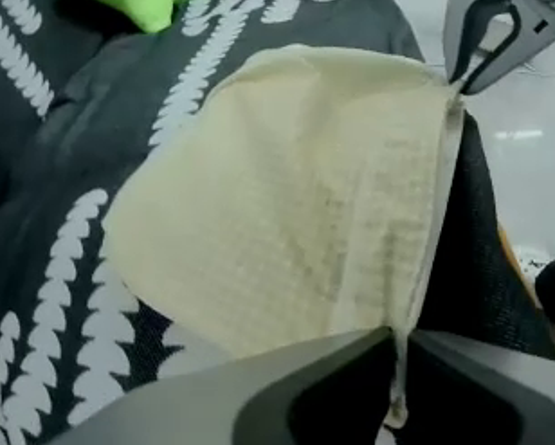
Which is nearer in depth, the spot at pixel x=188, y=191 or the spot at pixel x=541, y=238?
The spot at pixel x=188, y=191.
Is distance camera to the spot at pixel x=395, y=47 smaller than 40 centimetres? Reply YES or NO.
YES.
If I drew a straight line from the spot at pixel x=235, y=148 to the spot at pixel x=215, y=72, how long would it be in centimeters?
About 16.6 centimetres.
